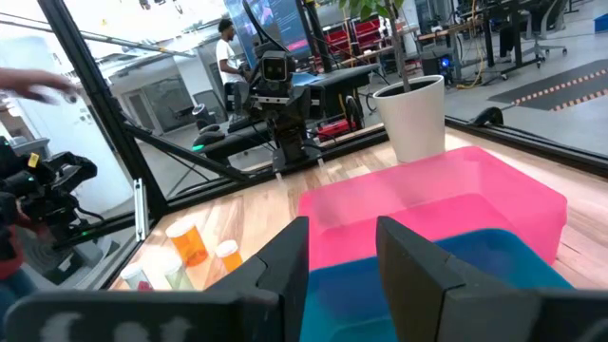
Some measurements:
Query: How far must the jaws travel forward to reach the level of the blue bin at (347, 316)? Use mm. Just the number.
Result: 137
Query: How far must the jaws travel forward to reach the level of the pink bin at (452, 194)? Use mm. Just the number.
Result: 331
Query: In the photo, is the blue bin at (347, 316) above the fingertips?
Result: no
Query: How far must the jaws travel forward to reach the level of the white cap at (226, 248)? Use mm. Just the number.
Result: 248
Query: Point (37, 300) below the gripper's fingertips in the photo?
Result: yes
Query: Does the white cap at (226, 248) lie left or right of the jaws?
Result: left
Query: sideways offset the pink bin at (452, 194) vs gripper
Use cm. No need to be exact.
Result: right: 21
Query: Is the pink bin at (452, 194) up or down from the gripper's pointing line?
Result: down
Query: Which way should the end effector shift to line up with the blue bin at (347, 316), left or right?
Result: right
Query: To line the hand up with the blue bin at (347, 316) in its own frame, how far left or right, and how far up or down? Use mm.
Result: right: 27 and down: 178
